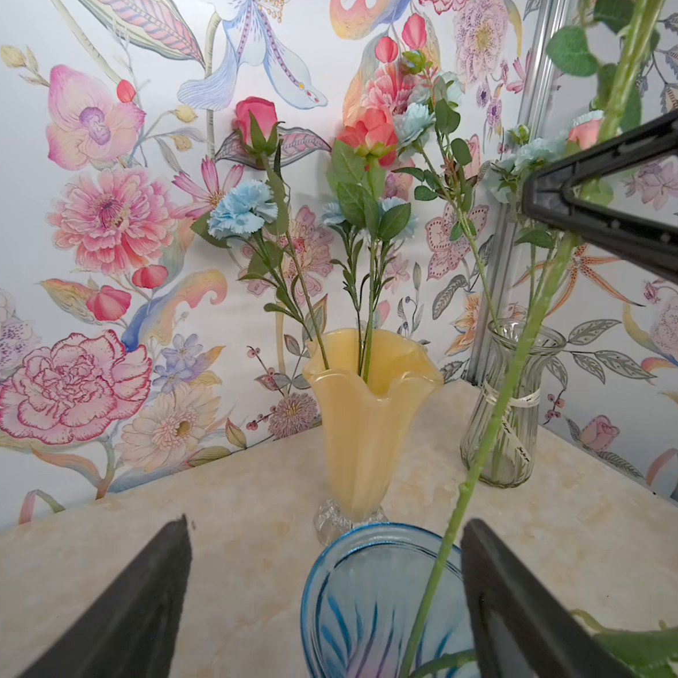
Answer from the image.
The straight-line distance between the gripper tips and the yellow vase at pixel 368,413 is 10.4 in.
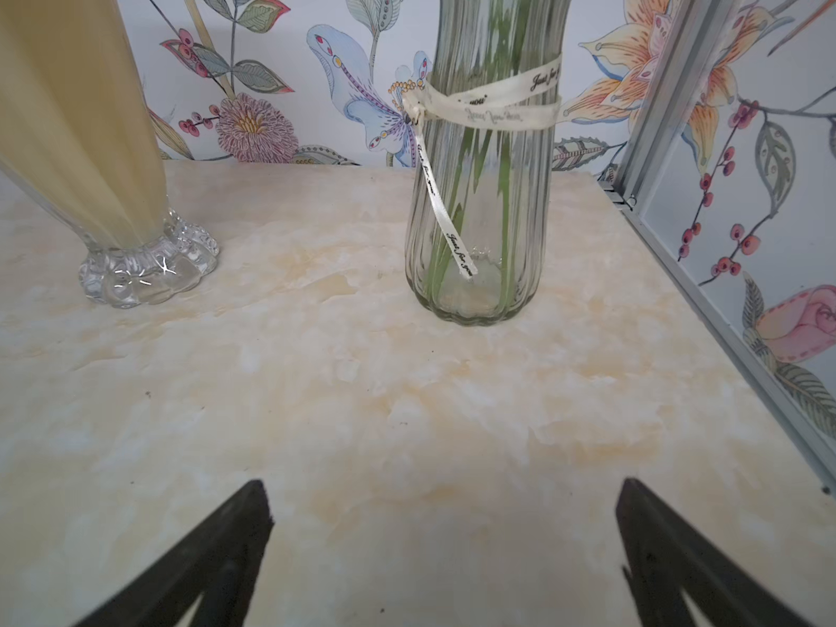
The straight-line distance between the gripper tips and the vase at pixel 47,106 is 10.1 in.
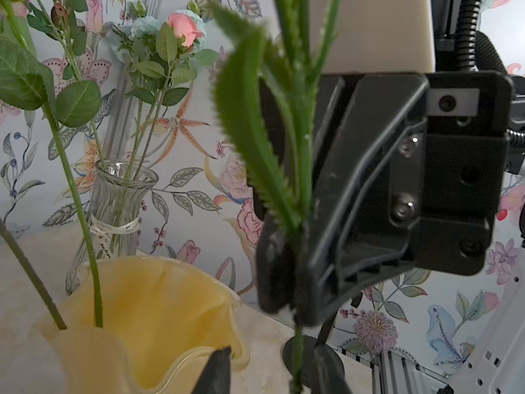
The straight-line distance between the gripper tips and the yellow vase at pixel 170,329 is 10.0 in.
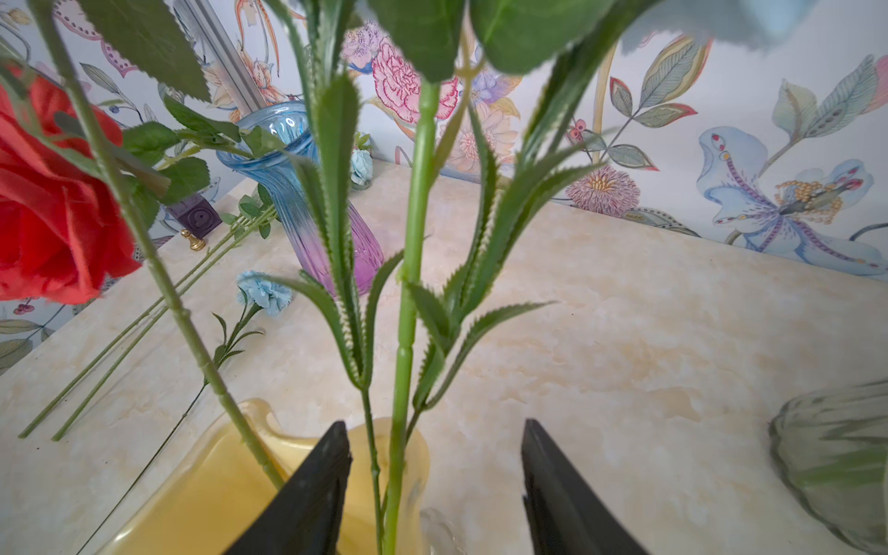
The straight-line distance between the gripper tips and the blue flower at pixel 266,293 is 15.6 in.
